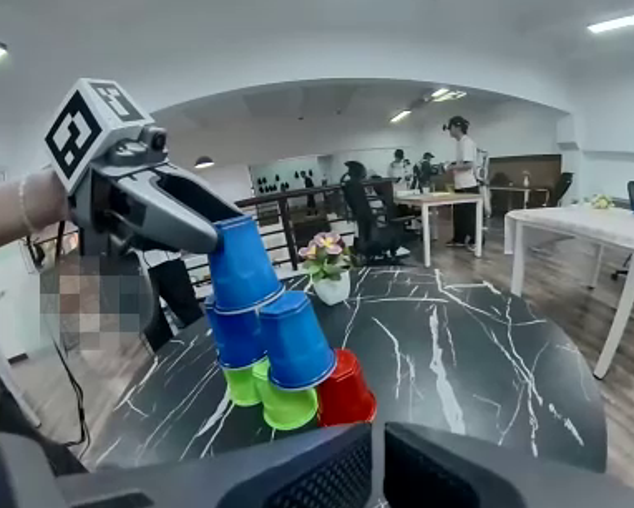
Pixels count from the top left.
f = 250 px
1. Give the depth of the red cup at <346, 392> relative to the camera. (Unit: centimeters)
Close to 22.8 cm.
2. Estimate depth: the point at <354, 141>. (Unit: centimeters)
Around 447.2 cm.
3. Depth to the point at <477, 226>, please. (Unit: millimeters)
It's roughly 2544 mm from the lens.
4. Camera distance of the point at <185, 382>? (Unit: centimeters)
Around 39.0 cm.
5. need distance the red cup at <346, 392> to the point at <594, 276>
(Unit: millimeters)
Best guess: 2707 mm.
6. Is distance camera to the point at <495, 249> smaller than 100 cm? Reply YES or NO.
NO
